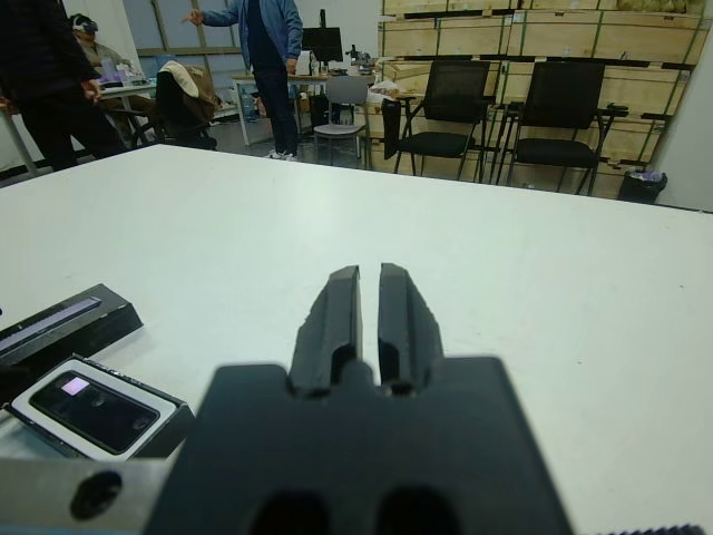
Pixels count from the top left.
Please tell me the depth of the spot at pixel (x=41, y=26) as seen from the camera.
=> I'd say 49.6 in.
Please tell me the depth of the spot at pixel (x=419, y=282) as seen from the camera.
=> I'd say 13.0 in.
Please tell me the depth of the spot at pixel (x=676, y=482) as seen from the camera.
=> I'd say 6.8 in.
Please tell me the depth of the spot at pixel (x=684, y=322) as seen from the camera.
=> I'd say 10.9 in.
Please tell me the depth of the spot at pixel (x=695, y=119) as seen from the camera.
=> I'd say 72.2 in.
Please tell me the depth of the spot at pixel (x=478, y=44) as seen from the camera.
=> I'd say 86.3 in.
